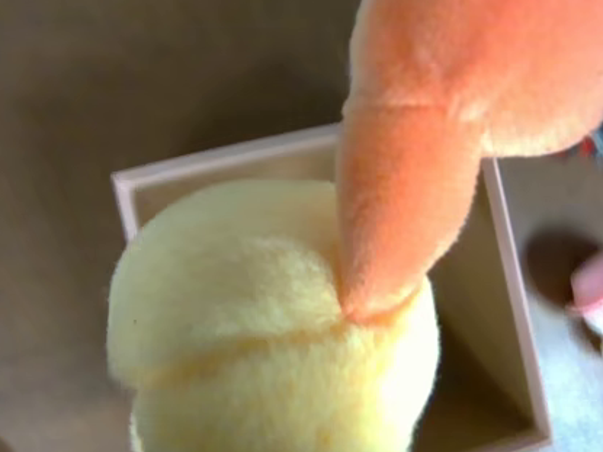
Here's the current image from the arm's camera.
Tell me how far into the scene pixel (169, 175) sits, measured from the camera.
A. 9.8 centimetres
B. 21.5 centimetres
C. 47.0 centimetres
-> B
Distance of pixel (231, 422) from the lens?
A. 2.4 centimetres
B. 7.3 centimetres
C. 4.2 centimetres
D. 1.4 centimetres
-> B
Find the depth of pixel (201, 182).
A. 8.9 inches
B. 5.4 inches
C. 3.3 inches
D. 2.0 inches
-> A
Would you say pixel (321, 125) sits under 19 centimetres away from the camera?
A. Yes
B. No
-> B
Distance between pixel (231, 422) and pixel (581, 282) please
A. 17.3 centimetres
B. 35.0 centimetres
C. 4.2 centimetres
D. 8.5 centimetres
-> B
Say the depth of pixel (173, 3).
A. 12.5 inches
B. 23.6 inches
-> A
